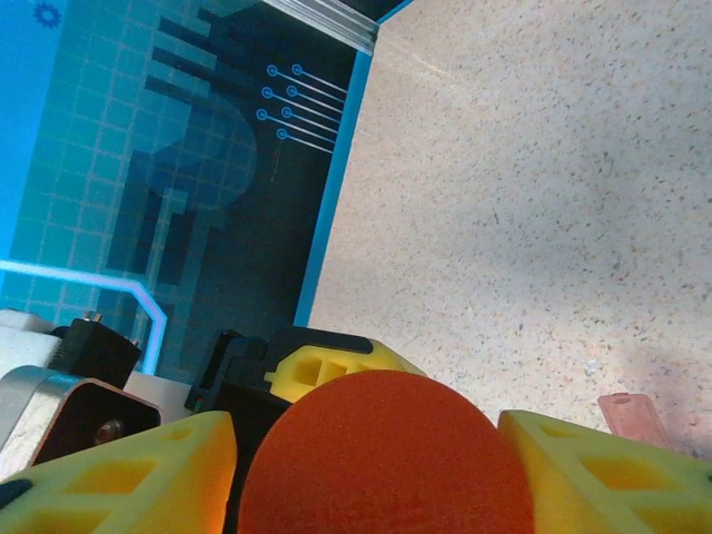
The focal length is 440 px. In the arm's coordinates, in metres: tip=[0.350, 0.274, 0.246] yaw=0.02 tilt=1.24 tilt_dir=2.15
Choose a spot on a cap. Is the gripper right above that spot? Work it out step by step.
Cap: at (384, 457)
Spot straight below the gripper: (364, 433)
Offset right in the image ≈ 0.017 m
Offset up in the image ≈ -0.005 m
Image right, in the arm's axes = (cos(yaw), sin(yaw)) = (cos(0.02), sin(0.02)) = (1.000, 0.020)
Image up, in the arm's axes = (-sin(yaw), cos(yaw)) = (-0.020, 1.000)
Move = offset right · image right + offset up · image up = 0.017 · (1.000, 0.020) + (-0.005) · (-0.020, 1.000) = (0.017, -0.005) m
Goal = tip + move = (0.350, 0.274) + (0.017, -0.005) = (0.367, 0.269) m
Distance to move = √(0.017² + (-0.005)²) = 0.018 m
Lined up (within 0.02 m)? 0.018 < 0.02, so yes
